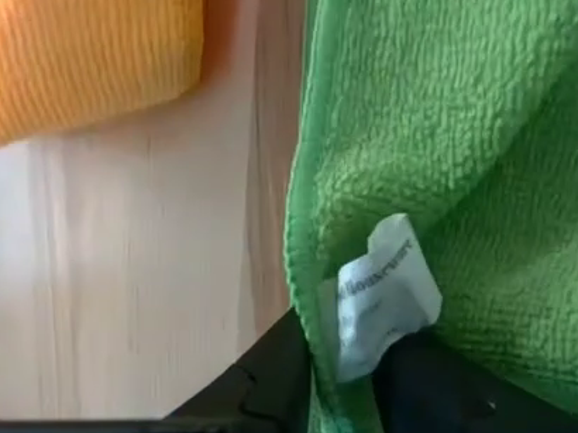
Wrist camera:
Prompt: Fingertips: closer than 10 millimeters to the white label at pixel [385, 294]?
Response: nope

